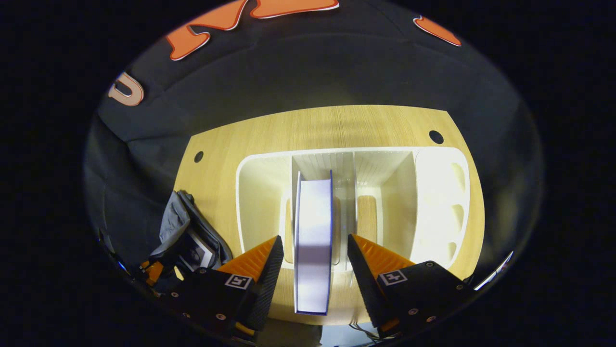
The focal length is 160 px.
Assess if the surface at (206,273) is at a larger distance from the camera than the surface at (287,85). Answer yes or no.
no

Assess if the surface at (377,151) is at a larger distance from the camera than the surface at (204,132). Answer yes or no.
no

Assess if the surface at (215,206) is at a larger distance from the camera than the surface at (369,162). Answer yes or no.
yes

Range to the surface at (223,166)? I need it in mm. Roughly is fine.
473

